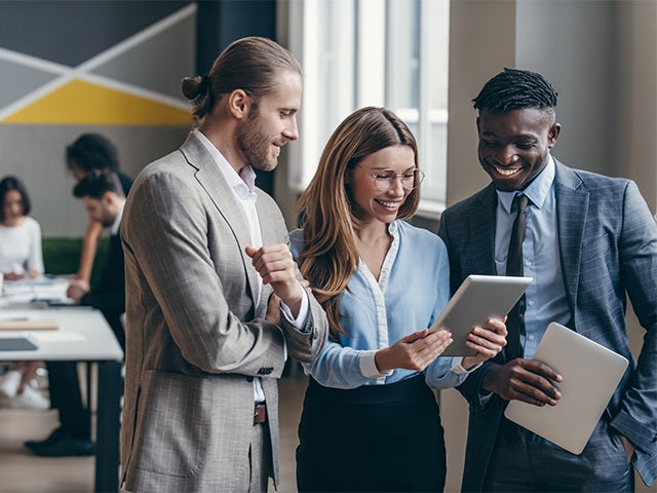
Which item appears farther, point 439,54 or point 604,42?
point 439,54

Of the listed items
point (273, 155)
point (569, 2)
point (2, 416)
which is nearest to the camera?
point (273, 155)

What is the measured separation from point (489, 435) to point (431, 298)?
0.35m

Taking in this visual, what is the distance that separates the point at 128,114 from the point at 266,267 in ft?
21.1

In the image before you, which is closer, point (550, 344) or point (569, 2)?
point (550, 344)

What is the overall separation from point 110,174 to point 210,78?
342cm

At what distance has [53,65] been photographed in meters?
7.77

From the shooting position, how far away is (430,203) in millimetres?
4477

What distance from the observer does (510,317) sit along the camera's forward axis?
2213 millimetres

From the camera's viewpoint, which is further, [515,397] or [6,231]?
[6,231]

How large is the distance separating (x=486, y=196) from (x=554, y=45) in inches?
30.5

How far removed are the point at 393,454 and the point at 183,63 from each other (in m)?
6.39

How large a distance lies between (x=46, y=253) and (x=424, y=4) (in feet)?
14.2

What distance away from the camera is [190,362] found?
6.22 feet

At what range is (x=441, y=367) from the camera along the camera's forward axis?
221 centimetres

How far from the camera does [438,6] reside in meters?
4.66

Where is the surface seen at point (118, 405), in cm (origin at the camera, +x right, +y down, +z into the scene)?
(-85, 64, 384)

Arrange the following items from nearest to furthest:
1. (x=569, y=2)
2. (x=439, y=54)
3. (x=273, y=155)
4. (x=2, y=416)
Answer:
(x=273, y=155) → (x=569, y=2) → (x=439, y=54) → (x=2, y=416)

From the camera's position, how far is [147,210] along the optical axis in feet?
6.18

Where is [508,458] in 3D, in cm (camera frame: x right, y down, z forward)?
(42, 49, 219)

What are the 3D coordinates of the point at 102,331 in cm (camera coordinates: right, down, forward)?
(-104, 39, 434)

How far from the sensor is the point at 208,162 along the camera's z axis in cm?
198

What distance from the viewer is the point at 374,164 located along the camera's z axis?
2209 mm
